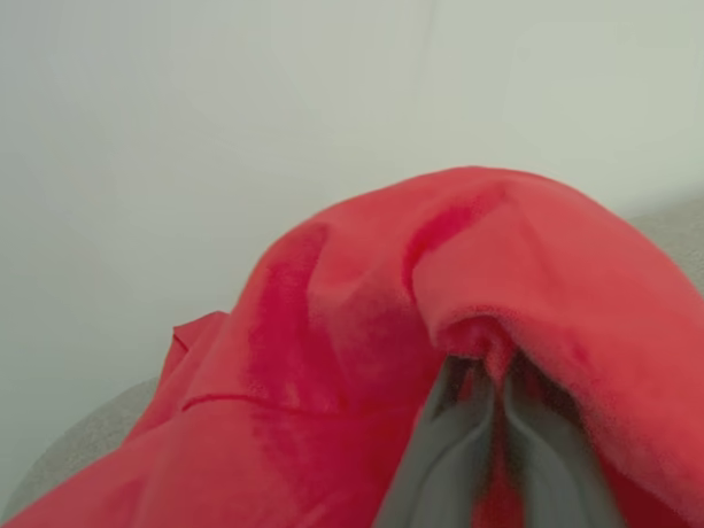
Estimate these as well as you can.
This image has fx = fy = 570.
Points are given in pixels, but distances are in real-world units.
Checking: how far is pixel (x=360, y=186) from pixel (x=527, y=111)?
12.3 centimeters.
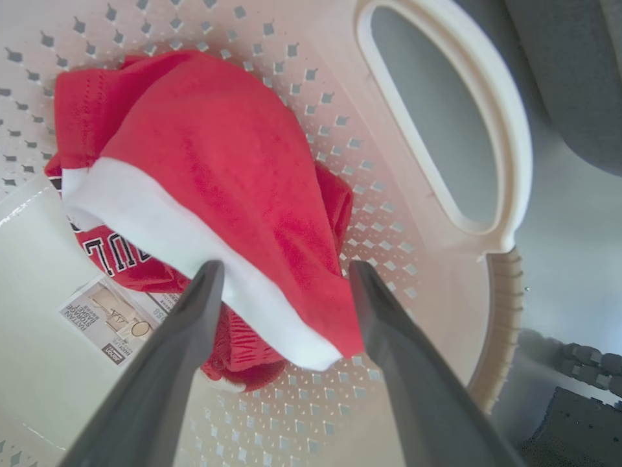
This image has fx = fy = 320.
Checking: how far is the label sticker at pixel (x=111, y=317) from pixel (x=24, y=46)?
18.4 centimeters.
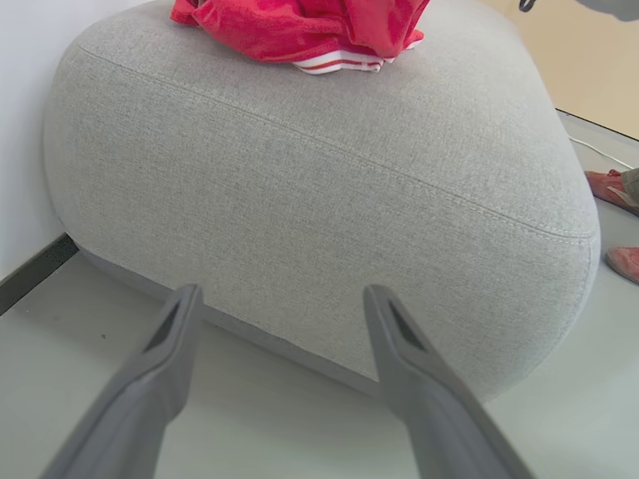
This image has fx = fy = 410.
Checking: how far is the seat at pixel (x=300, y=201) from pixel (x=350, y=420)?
31.8 centimeters.
